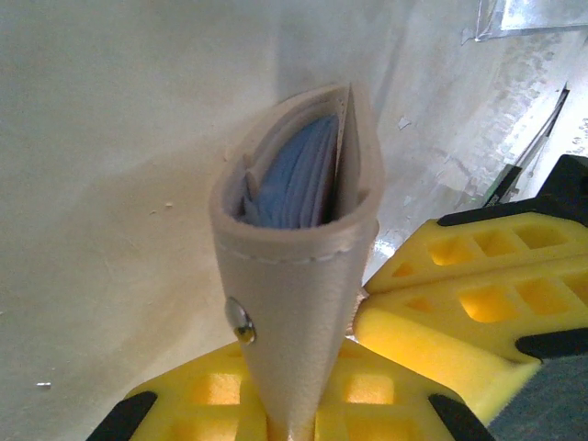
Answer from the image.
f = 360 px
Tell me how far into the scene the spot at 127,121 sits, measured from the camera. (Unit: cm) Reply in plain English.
Seen from the camera, the spot at 127,121 lies at a depth of 5.9 centimetres.

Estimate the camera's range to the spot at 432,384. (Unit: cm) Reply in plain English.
Along the camera's viewing axis, the spot at 432,384 is 6.7 centimetres out.

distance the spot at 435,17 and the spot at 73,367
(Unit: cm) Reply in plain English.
Measured point to point, the spot at 435,17 and the spot at 73,367 are 15.0 centimetres apart.

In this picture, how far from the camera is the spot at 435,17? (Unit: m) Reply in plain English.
From the viewpoint of this photo, the spot at 435,17 is 0.126 metres away.

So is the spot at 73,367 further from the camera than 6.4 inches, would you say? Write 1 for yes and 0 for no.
0

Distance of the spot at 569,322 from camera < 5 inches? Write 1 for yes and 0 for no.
1

